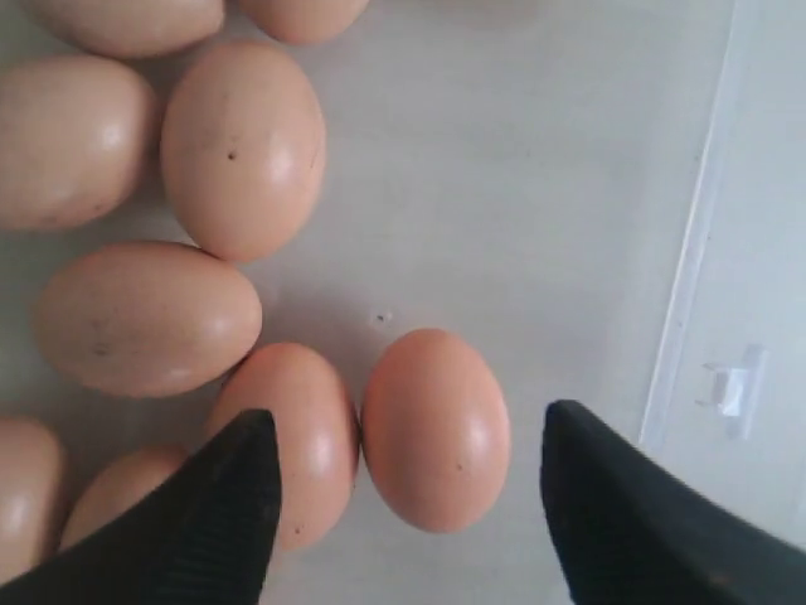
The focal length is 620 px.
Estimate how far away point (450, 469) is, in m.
0.151
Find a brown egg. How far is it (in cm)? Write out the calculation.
Pixel: (435, 421)
Opposite edges: (435, 330), (435, 532)
Size in pixels = 532 - 330 = 202 px
Real size: about 5.2 cm
Distance from the camera = focal length * real size / size in pixels = 620 * 5.2 / 202 = 16.0 cm
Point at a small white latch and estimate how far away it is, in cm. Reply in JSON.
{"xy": [737, 383], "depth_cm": 22.3}
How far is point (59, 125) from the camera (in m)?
0.145
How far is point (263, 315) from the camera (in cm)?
19.8
